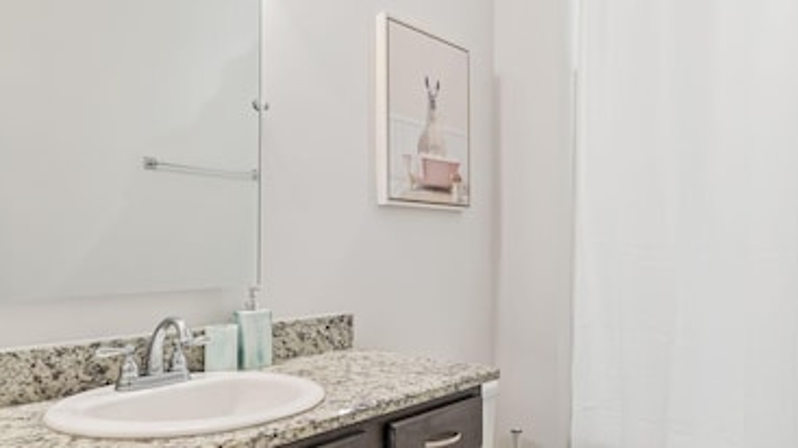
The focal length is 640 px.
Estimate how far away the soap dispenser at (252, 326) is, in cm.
148.3
